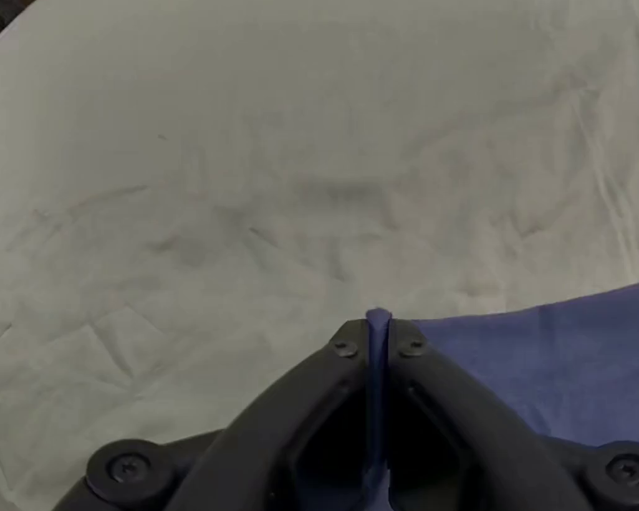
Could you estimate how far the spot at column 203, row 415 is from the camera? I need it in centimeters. 13.9 cm.
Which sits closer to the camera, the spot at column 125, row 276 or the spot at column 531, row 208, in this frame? The spot at column 531, row 208.
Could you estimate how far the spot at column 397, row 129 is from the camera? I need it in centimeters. 18.3 cm.
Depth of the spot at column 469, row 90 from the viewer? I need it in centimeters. 18.8 cm.
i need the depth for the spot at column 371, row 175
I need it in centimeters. 17.3 cm.
